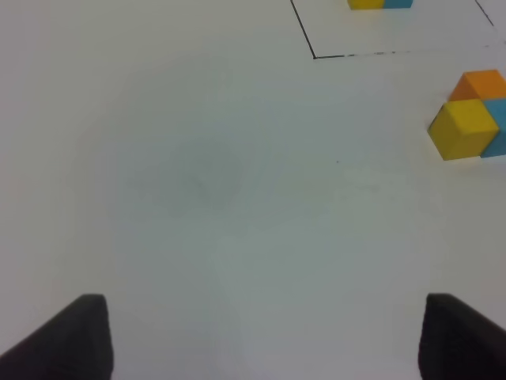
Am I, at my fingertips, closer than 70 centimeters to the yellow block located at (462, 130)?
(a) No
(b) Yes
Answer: (b) Yes
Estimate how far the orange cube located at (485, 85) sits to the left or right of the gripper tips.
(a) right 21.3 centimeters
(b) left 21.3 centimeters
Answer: (a) right 21.3 centimeters
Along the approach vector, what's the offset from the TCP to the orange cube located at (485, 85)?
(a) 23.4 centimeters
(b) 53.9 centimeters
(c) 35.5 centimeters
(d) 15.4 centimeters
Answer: (c) 35.5 centimeters
